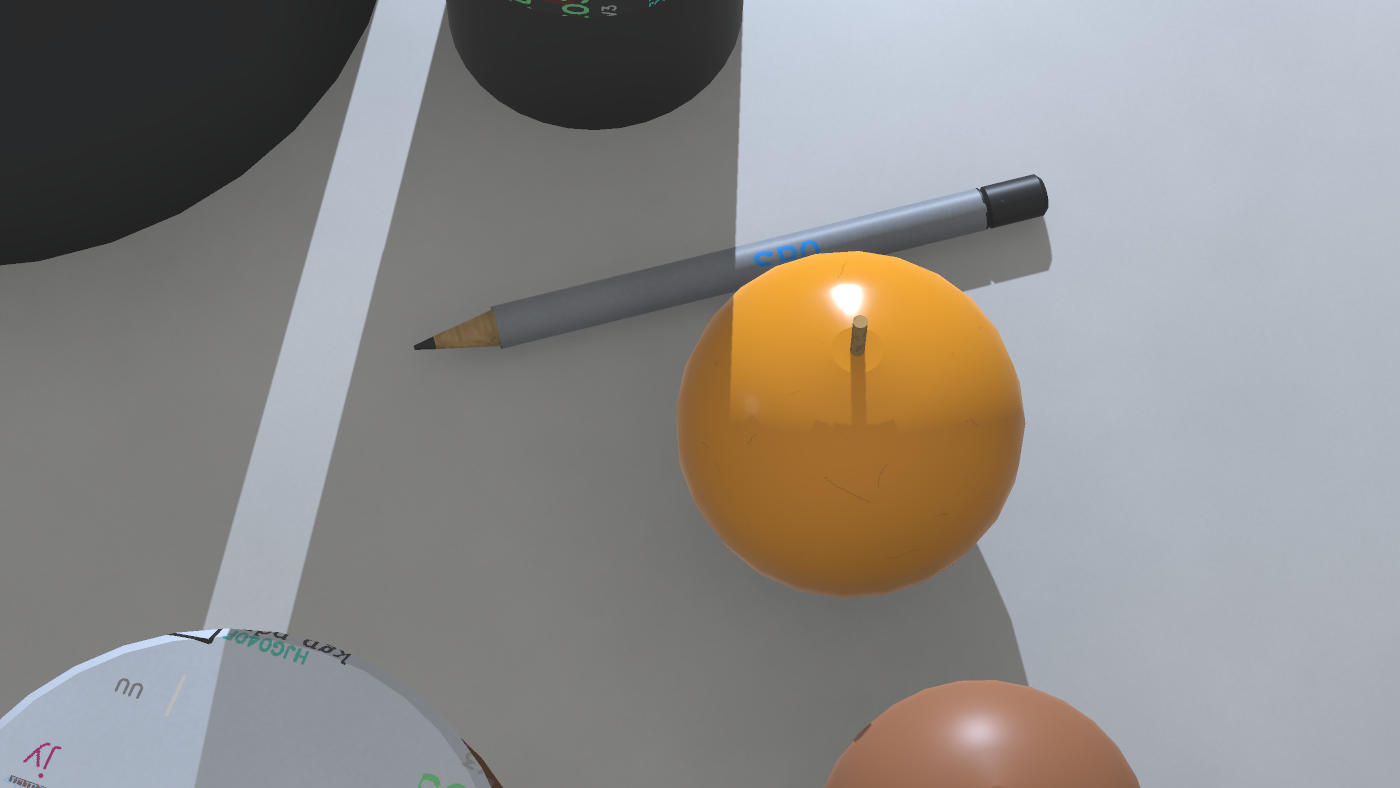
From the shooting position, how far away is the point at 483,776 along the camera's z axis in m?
0.399

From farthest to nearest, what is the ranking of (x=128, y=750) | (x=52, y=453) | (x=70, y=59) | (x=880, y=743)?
(x=52, y=453) > (x=70, y=59) > (x=880, y=743) > (x=128, y=750)

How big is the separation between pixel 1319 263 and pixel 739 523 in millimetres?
139

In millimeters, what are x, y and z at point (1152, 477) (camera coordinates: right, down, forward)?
(85, 16, 571)

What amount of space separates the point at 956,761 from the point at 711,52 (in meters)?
0.174

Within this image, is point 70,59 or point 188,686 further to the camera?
point 70,59

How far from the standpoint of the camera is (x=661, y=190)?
59.8 centimetres

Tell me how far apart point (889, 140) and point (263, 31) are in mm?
125

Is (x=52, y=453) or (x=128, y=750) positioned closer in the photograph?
(x=128, y=750)

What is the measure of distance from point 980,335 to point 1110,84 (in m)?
0.101

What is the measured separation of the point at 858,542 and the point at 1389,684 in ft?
0.350

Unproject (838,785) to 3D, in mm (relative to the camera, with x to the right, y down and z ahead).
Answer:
(23, 64, 500)

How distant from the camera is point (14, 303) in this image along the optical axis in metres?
0.587

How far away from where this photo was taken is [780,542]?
0.524 metres

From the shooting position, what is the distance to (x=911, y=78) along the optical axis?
0.610 m

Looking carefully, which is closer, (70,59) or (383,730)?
(383,730)

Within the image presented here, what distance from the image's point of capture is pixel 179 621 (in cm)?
55.7

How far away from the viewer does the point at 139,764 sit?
397 millimetres

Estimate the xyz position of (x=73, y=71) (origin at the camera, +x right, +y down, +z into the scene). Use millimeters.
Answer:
(-111, -57, 538)

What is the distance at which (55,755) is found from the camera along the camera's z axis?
1.306ft

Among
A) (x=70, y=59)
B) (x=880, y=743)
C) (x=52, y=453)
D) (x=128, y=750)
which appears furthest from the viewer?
(x=52, y=453)

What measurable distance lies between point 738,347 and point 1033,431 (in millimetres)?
77

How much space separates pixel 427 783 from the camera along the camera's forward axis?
0.396 metres
